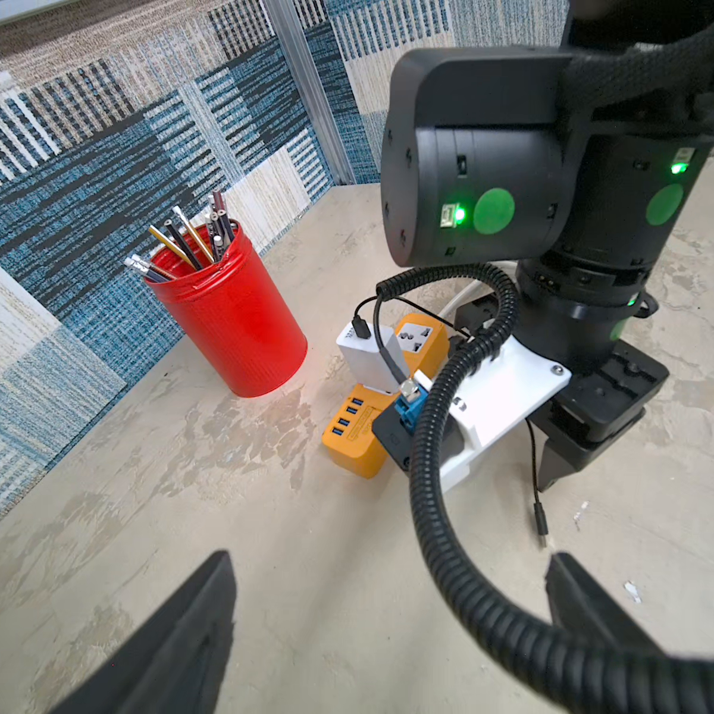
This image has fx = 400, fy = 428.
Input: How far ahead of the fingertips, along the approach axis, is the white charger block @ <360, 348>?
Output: 23.1 cm
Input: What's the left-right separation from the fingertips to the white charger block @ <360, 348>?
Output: left by 2.9 cm
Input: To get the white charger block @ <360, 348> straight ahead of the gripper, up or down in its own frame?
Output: down
